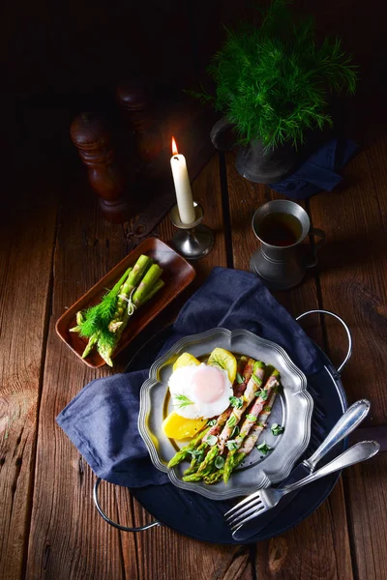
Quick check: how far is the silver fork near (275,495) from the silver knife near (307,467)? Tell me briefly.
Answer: roughly 6.2 cm
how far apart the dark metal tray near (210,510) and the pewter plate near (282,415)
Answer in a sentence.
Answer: I get 15.8 cm.
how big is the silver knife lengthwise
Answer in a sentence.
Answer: I'd guess 24.0 cm.
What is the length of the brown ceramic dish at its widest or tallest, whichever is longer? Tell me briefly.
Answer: around 21.3 cm
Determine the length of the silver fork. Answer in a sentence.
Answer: I'd put the silver fork at 21.1 cm.
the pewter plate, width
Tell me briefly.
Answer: About 23.1 cm across.
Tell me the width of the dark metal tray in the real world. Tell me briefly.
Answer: Somewhere near 33.1 cm.
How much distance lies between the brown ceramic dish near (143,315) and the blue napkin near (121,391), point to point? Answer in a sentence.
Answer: I'd say 13.4 cm.
